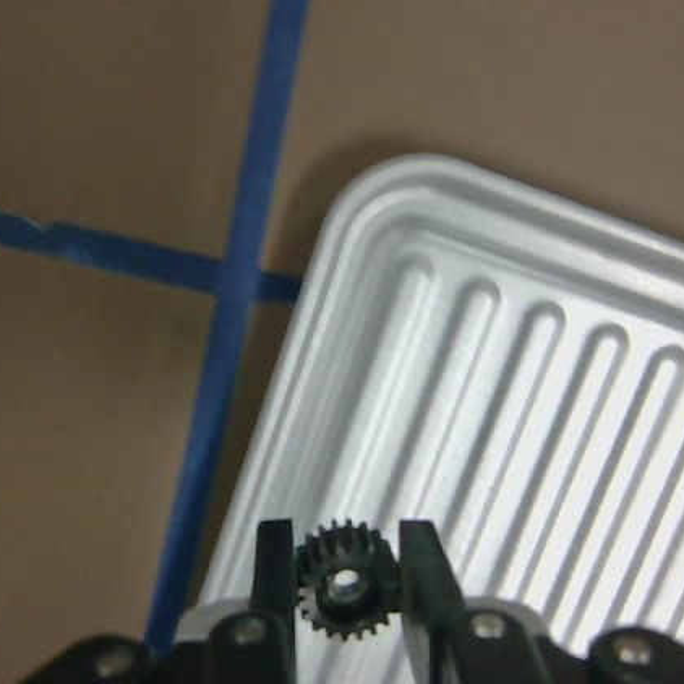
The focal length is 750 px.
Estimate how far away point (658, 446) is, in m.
0.223
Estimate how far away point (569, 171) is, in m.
0.210
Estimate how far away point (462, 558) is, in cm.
22.5
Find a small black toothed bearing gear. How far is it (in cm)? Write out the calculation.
Position in the image: (346, 563)
Edge pixels: (342, 526), (354, 634)
Span in the image = √((354 − 342)² + (634 − 526)²) = 109 px
Physical span ≈ 2.0 cm
Depth = focal length × physical span ÷ span in the image = 750 × 2.0 ÷ 109 = 13.8 cm
